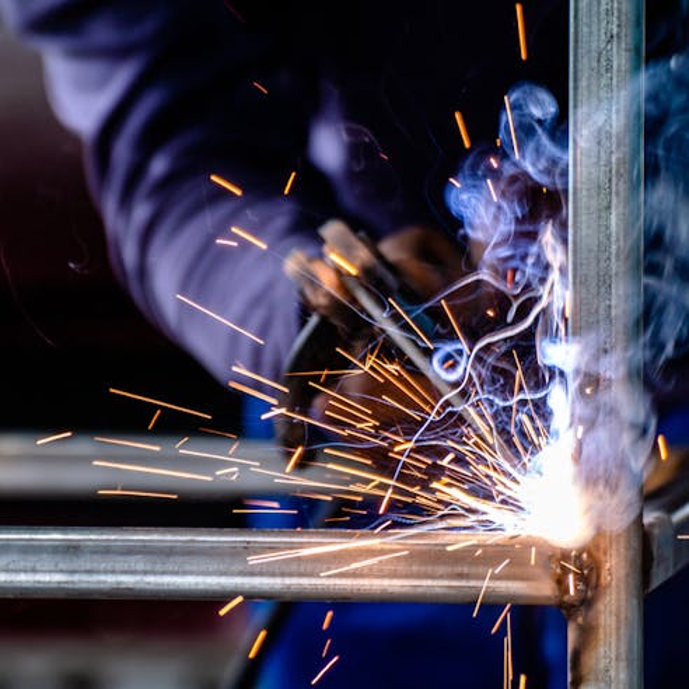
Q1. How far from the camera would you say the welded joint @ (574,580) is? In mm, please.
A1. 733 millimeters.

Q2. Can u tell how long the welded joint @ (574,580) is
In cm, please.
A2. 3.7 centimeters.

